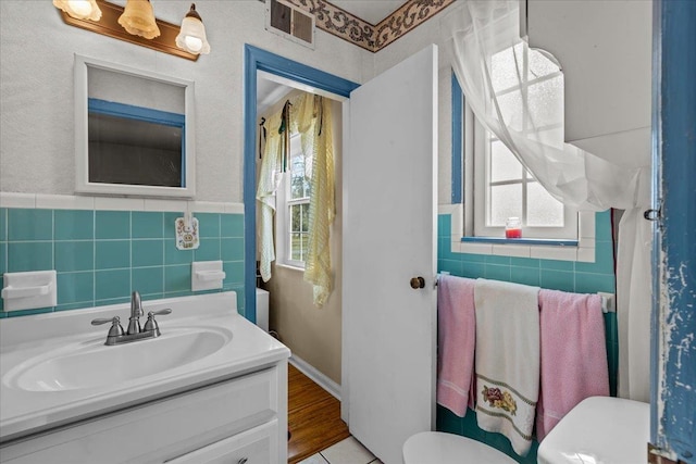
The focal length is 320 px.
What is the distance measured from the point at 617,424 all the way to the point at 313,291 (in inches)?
73.7

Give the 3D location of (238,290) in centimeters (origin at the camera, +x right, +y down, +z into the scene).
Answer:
(-50, 27, 146)

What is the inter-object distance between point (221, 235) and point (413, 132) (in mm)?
981

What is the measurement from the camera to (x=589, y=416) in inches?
33.9

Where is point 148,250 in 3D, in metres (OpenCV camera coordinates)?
(-0.79, 0.07, 1.25)

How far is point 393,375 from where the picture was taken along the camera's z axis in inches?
61.9

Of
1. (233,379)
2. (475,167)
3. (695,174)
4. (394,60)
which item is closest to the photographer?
(695,174)

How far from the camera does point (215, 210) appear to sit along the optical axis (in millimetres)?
1396

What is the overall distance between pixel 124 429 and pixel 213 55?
1.39 meters

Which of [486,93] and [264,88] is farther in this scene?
[264,88]

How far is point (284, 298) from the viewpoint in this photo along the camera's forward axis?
119 inches

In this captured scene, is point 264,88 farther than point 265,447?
Yes

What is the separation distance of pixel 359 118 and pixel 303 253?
1410mm

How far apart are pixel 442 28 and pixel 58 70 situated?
4.83 ft

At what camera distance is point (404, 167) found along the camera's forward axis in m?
1.50

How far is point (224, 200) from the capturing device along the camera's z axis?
142 cm

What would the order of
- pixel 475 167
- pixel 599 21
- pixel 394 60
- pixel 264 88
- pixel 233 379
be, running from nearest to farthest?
1. pixel 599 21
2. pixel 233 379
3. pixel 475 167
4. pixel 394 60
5. pixel 264 88

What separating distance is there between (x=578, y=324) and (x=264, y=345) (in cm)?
104

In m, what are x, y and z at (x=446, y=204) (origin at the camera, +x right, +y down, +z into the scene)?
(0.49, -0.13, 1.57)

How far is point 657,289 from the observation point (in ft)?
0.86

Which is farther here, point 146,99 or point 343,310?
point 343,310

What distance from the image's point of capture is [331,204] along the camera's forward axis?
226 centimetres

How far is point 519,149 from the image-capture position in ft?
3.57
